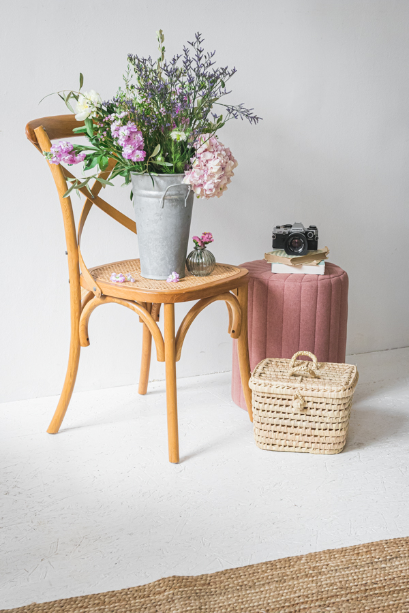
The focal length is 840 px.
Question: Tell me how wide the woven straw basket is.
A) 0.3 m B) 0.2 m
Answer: A)

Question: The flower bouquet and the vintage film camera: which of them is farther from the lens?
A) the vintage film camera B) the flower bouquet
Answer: A)

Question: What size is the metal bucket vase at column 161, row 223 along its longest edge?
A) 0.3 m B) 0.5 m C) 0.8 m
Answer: A)

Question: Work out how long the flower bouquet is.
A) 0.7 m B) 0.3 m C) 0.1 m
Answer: A)

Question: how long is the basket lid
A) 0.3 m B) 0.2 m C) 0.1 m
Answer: A)

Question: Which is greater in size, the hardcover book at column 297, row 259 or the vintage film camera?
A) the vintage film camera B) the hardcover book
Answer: B)

